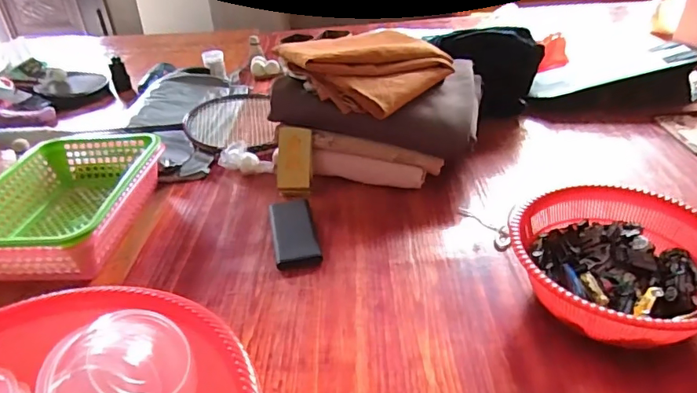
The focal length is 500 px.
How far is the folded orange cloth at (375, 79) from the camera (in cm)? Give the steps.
Endpoints: (292, 70), (445, 52)
Physical span ≈ 26.5 cm
Apparent span = √((445 − 292)² + (70 − 52)²) = 154 px
Depth = focal length × physical span / apparent span = 500 × 26.5 / 154 = 86.0 cm
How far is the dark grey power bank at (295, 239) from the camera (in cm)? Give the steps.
Endpoints: (289, 200), (300, 267)
Physical span ≈ 10.1 cm
Apparent span = √((300 − 289)² + (267 − 200)²) = 68 px
Depth = focal length × physical span / apparent span = 500 × 10.1 / 68 = 74.3 cm
